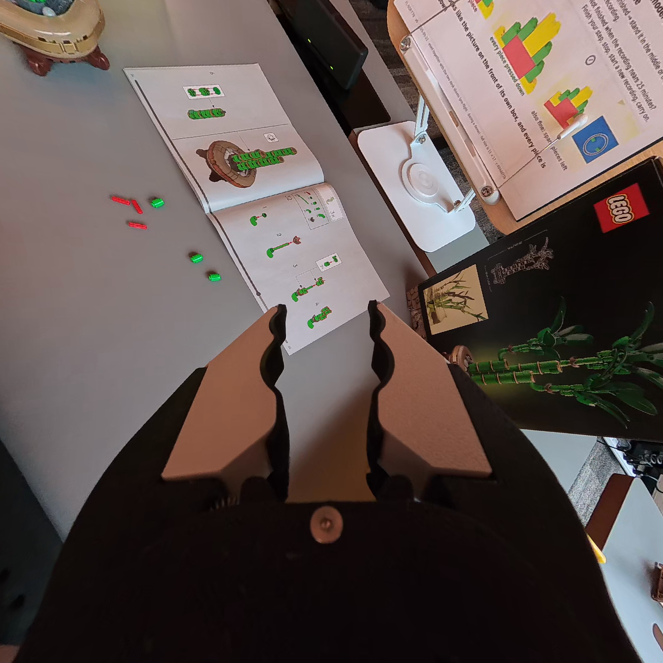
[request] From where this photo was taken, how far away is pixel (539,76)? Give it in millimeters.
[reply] Around 272 mm.
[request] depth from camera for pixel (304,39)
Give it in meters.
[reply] Around 0.444 m.
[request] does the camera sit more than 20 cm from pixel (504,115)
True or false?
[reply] True.
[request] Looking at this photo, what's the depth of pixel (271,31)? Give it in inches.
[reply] Around 16.8 in.
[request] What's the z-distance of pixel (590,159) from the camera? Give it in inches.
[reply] Around 10.6 in.
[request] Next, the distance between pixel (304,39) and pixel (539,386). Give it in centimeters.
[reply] Around 59.7 cm.
